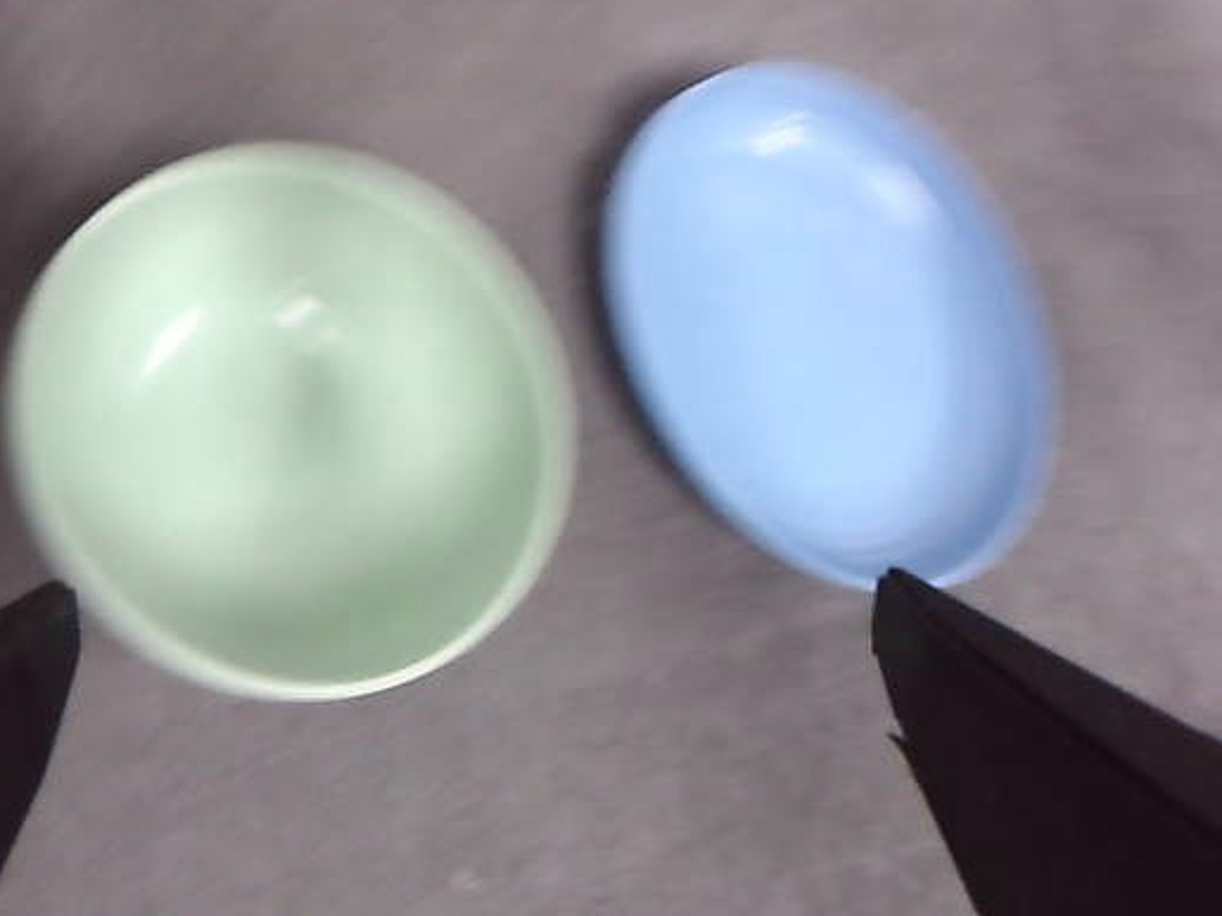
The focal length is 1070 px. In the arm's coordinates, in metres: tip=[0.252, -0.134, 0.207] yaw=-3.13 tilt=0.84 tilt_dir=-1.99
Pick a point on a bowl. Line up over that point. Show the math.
Bowl: pixel (293, 421)
Going straight down, the gripper lands at: (183, 712)
Gap right in the image ≈ 0.023 m
Gap up in the image ≈ 0.082 m
Image right, in the arm's axes = (cos(yaw), sin(yaw)) = (cos(-3.13), sin(-3.13)) = (-1.000, -0.012)
Image up, in the arm's axes = (-sin(yaw), cos(yaw)) = (0.012, -1.000)
Move = gap right × image right + gap up × image up = 0.023 × (-1.000, -0.012) + 0.082 × (0.012, -1.000) = (-0.022, -0.082) m
Target = tip + move = (0.252, -0.134) + (-0.022, -0.082) = (0.230, -0.216) m
Length of the move = √((-0.022)² + (-0.082)²) = 0.085 m
Lined up before the move (within 0.02 m)? 0.085 ≥ 0.02, so no
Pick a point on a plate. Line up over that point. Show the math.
Plate: pixel (831, 319)
Going straight down, the gripper lands at: (183, 712)
Gap right in the image ≈ 0.230 m
Gap up in the image ≈ 0.148 m
Image right, in the arm's axes = (cos(yaw), sin(yaw)) = (cos(-3.13), sin(-3.13)) = (-1.000, -0.012)
Image up, in the arm's axes = (-sin(yaw), cos(yaw)) = (0.012, -1.000)
Move = gap right × image right + gap up × image up = 0.230 × (-1.000, -0.012) + 0.148 × (0.012, -1.000) = (-0.228, -0.151) m
Target = tip + move = (0.252, -0.134) + (-0.228, -0.151) = (0.024, -0.285) m
Length of the move = √((-0.228)² + (-0.151)²) = 0.273 m
Lined up before the move (within 0.02 m)? 0.273 ≥ 0.02, so no
